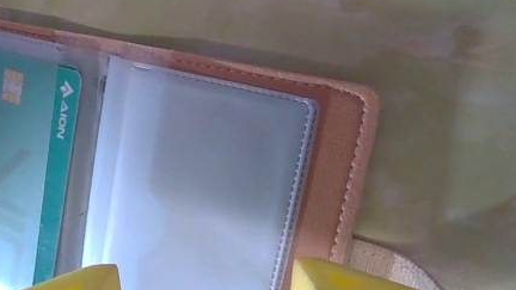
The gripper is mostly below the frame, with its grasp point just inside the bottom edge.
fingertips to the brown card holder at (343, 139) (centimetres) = 4 to the right / 1 up / 4 forward
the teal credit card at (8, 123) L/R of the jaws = left
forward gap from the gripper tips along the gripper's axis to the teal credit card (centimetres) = 7
